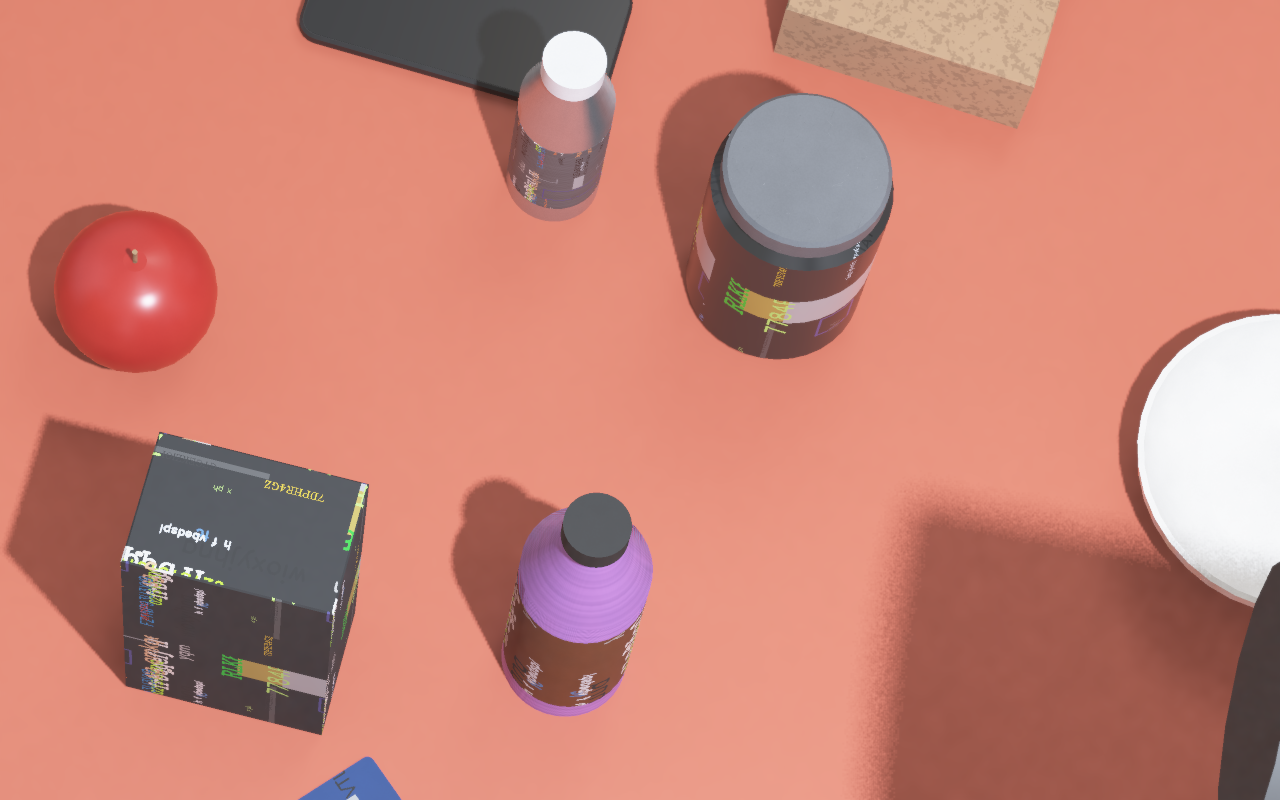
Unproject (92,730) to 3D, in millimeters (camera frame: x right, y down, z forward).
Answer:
(-253, 153, 1948)

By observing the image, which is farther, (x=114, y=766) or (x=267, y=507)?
(x=114, y=766)

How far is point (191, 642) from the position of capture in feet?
6.160

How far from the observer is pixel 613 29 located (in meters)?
2.103

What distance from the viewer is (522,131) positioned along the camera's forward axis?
2003 millimetres

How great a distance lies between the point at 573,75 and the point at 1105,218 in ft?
1.003

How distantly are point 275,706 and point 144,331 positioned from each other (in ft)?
0.610

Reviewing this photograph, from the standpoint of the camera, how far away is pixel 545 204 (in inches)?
80.77

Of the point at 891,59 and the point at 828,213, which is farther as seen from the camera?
the point at 891,59

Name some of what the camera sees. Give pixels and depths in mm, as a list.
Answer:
- jar (789, 226): 1935 mm
- box (241, 582): 1803 mm

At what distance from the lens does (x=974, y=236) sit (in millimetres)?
2089

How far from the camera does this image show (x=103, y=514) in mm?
1988

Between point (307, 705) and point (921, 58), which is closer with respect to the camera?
point (307, 705)

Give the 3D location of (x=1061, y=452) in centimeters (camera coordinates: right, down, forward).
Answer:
(20.5, 2.5, 204.9)

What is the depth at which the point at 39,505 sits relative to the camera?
78.22 inches

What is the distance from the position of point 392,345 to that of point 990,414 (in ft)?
0.959

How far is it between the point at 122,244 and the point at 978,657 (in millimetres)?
448

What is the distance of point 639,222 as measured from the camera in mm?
2073
